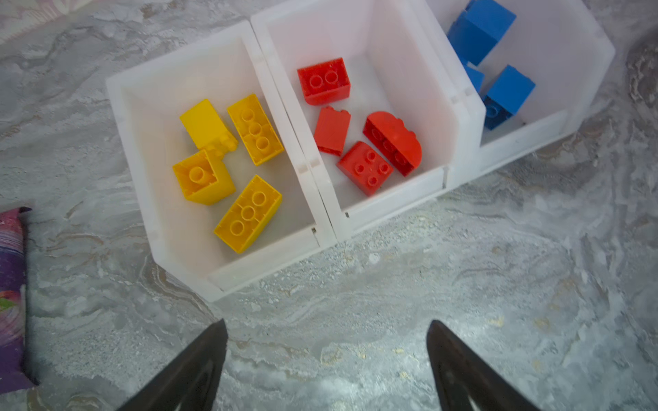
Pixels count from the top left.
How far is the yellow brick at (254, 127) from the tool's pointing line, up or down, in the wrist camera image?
4.6cm up
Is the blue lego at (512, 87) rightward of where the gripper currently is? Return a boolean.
True
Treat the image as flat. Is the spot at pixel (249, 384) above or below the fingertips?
Below
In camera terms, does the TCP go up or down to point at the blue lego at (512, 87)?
Up
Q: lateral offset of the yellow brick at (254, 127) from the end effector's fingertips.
6.9cm left
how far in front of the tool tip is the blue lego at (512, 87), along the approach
Roughly 17.4cm
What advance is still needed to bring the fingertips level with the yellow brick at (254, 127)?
Roughly 17.6cm
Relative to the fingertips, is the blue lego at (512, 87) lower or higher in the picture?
Higher
